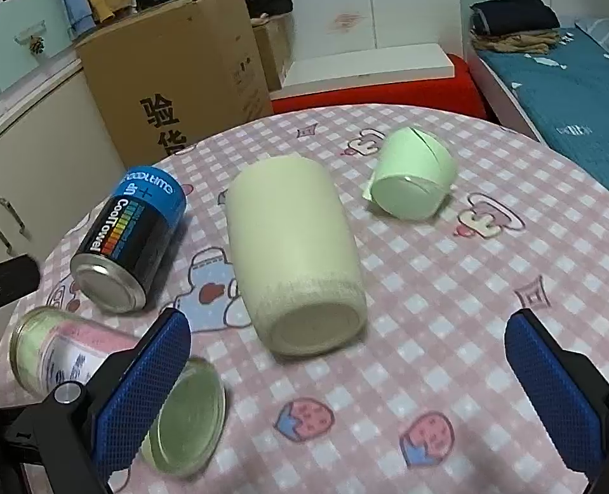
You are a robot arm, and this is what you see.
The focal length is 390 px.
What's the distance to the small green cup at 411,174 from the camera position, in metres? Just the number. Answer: 0.255
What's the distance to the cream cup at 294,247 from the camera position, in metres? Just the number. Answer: 0.201
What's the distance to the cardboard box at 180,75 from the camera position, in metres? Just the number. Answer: 0.927
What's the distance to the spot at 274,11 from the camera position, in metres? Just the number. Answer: 1.253
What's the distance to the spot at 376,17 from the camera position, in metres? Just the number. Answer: 1.386
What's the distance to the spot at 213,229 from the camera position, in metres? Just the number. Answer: 0.338
